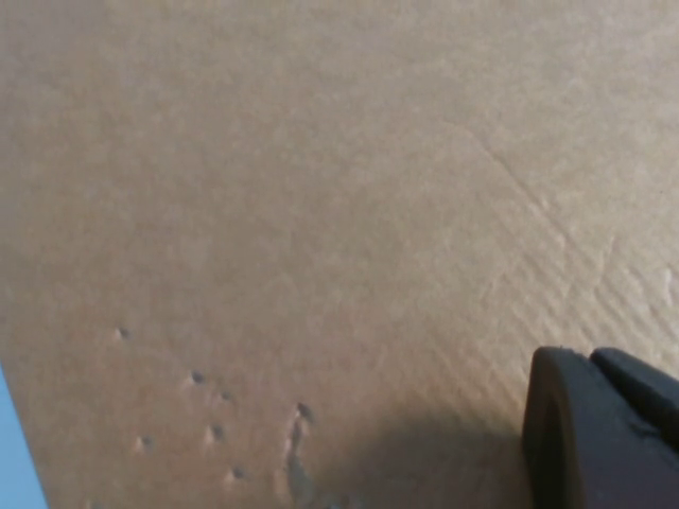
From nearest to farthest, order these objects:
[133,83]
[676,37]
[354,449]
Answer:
[354,449] < [133,83] < [676,37]

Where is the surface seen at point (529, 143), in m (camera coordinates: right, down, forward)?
(0.051, -0.031, 0.167)

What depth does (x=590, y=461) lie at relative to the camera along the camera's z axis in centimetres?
7.9

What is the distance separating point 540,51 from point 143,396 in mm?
143

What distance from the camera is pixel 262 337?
132mm

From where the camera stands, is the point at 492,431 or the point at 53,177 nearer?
the point at 492,431

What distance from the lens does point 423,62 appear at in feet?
0.588

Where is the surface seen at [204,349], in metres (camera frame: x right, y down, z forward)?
(-0.026, 0.017, 0.130)

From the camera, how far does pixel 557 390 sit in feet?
0.328

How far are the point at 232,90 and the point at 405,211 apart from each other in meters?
0.057

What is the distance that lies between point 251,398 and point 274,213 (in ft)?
0.146

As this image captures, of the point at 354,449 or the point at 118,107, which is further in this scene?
the point at 118,107

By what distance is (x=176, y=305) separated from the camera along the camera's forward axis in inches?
5.29

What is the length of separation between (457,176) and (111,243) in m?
0.083

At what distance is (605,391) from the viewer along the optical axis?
9.8 cm

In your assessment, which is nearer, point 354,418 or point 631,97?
point 354,418

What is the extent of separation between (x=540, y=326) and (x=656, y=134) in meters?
0.071

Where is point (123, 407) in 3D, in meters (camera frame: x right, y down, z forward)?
(-0.040, 0.027, 0.123)

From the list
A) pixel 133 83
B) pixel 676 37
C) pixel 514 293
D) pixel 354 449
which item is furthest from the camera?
pixel 676 37

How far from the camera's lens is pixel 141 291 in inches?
5.34

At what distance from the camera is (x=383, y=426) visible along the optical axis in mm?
125

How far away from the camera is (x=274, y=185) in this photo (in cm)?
15.3

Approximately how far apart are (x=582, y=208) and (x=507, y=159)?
2.2cm
